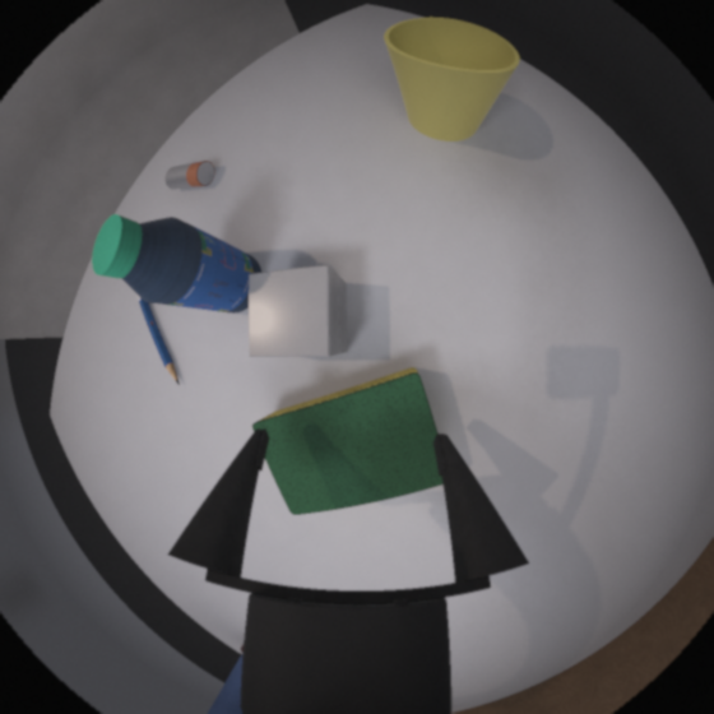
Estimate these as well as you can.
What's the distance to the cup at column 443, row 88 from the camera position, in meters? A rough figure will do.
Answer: roughly 0.10 meters
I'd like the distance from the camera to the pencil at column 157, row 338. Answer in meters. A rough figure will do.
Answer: roughly 0.21 meters
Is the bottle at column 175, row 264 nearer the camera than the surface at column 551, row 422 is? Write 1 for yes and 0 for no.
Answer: 1
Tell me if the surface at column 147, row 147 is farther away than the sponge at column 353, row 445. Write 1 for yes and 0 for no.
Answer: 1
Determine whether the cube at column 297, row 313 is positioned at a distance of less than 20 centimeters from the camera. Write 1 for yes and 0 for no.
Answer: 1
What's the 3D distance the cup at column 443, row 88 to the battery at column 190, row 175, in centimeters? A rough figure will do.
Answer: roughly 22 centimeters
